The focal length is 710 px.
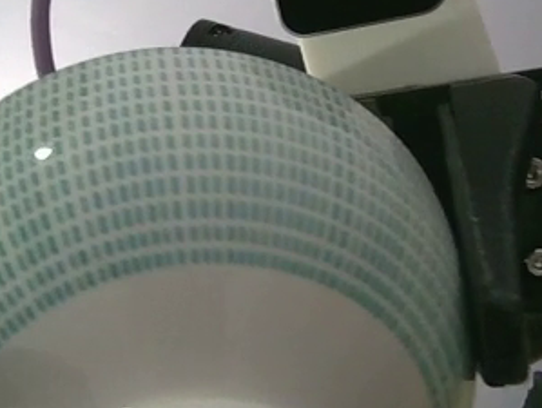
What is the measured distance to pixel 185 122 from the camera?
0.323 feet

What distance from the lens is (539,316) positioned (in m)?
0.170

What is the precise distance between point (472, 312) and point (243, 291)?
0.044 metres

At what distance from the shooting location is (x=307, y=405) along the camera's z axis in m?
0.090

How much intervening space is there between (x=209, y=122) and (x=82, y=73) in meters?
0.025

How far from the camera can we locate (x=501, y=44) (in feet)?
2.220

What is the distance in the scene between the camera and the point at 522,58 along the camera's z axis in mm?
677

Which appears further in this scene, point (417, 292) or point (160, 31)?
point (160, 31)

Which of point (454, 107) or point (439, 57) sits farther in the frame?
point (439, 57)

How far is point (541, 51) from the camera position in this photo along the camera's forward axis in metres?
0.672

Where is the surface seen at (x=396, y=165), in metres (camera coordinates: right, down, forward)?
(0.020, -0.006, 0.115)

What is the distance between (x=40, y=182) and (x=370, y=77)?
0.370 feet

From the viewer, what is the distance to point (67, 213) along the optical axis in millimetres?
91

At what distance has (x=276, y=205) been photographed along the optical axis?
0.094 meters

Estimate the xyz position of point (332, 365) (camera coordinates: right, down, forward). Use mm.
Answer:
(8, 20, 93)

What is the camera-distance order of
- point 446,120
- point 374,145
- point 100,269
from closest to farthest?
point 100,269, point 374,145, point 446,120

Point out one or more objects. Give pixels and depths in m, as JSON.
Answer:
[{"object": "bowl", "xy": [180, 271], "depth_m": 0.088}]
